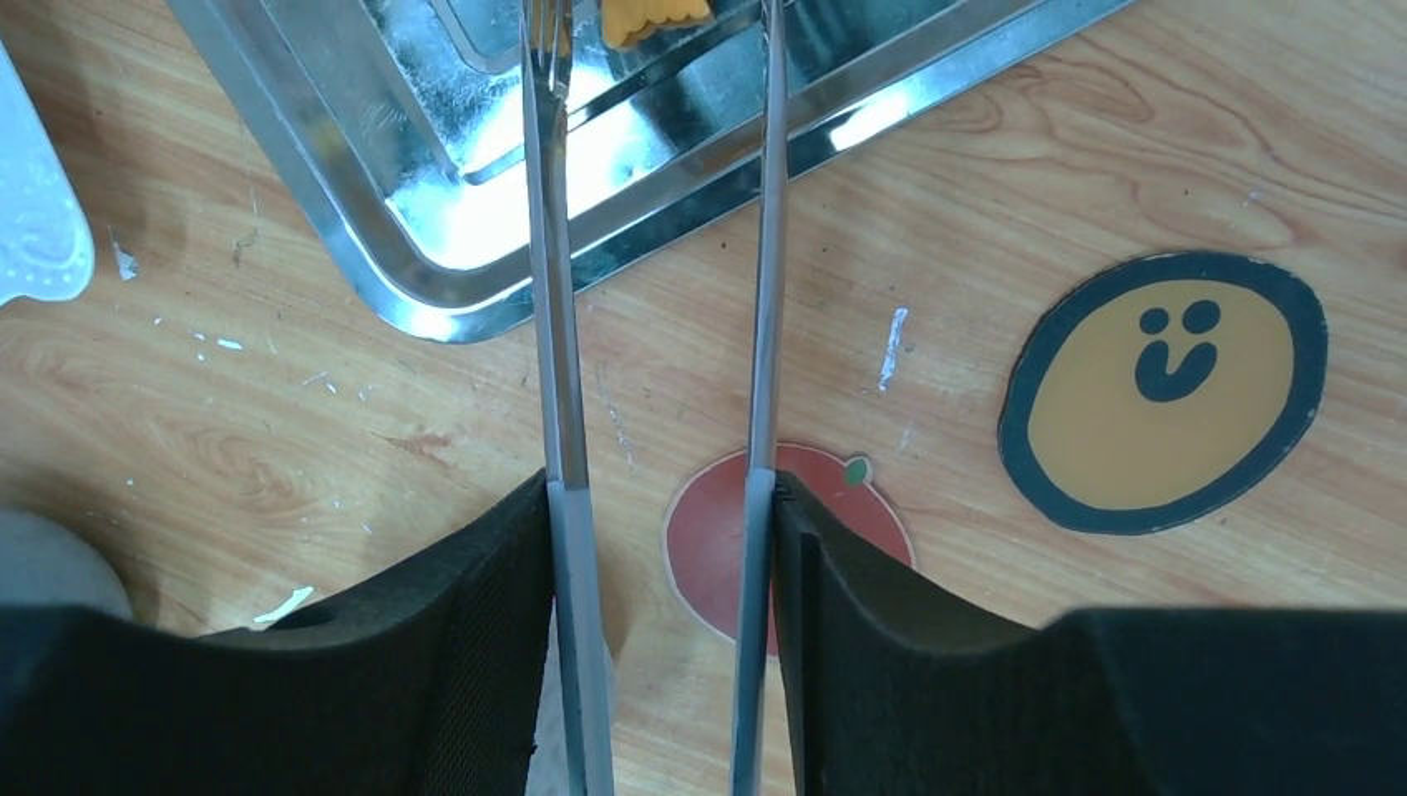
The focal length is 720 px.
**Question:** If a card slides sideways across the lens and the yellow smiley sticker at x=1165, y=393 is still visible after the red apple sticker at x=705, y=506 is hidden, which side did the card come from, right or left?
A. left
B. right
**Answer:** A

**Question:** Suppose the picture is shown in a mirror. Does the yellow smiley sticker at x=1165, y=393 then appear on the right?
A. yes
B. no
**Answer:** B

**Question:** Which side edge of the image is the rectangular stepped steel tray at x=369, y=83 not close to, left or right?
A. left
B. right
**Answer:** B

